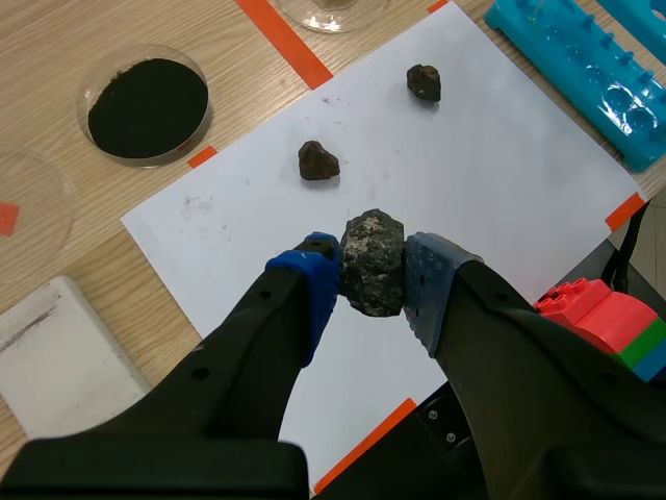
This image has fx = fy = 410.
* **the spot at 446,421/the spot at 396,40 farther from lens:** the spot at 396,40
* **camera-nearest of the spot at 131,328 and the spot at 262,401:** the spot at 262,401
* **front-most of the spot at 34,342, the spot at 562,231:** the spot at 34,342
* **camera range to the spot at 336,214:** 269 millimeters
